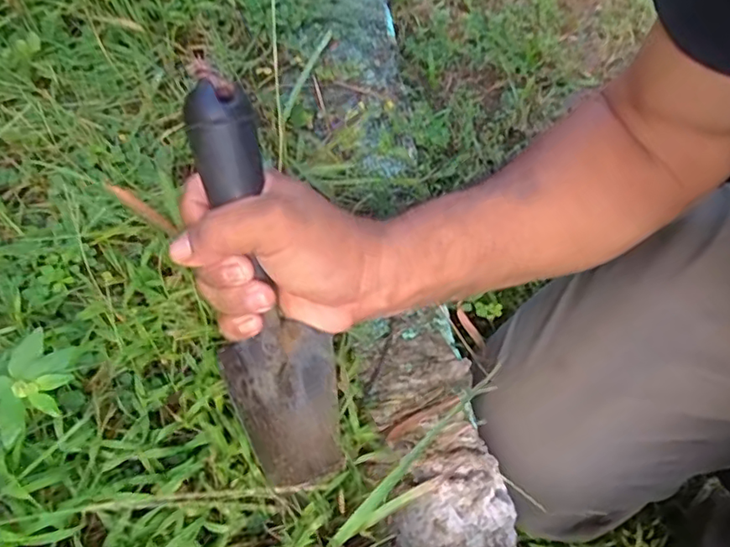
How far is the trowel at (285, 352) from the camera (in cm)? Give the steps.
Edges: (235, 85), (303, 485)
Actual span ≈ 21.7 cm
Span in pixels = √((303 - 235)² + (485 - 85)²) = 406 px
Focal length ≈ 570 px
Distance = focal length · actual span / span in pixels = 570 · 21.7 / 406 = 30.5 cm
